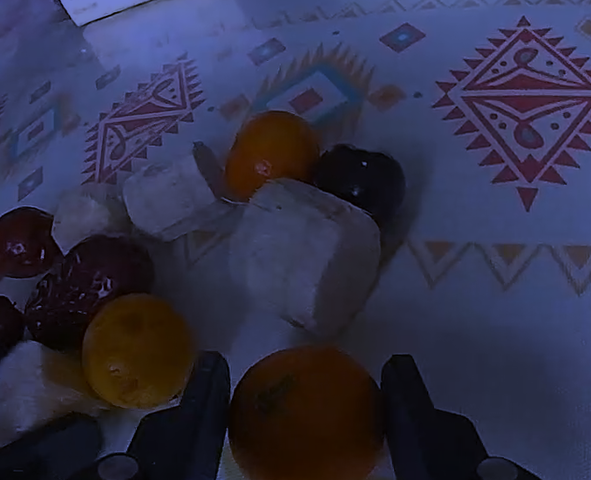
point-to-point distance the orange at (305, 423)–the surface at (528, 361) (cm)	6.2
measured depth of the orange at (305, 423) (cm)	10.0
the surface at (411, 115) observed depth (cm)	19.4
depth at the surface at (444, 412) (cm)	9.5
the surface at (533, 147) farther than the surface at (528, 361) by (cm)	4.1
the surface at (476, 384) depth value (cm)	12.5
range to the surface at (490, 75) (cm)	19.4
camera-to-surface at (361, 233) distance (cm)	13.5
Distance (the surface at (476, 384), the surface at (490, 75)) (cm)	12.6
